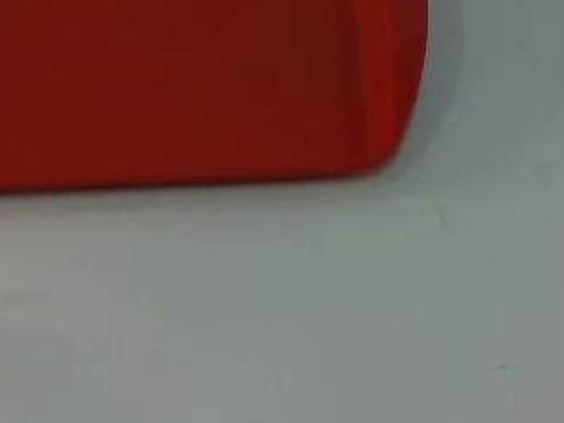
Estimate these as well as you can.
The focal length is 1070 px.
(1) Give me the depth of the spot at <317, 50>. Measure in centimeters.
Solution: around 59.4 cm
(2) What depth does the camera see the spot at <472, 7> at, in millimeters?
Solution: around 615 mm
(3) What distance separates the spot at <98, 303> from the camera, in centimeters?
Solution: around 49.0 cm
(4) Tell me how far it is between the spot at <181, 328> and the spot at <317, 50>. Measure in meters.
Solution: around 0.193 m
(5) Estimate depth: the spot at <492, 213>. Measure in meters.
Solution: around 0.512 m
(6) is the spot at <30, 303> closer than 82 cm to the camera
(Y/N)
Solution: Y
